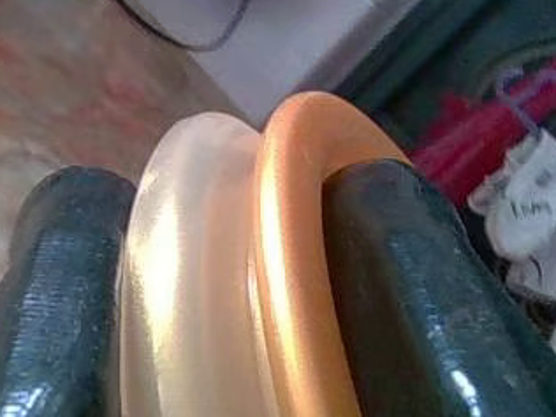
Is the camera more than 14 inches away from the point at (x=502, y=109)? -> yes
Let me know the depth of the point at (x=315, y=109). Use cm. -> Looks like 9.9 centimeters.
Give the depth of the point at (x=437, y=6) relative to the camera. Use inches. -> Somewhere near 31.6 inches.
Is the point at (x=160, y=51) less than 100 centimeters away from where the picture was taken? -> yes
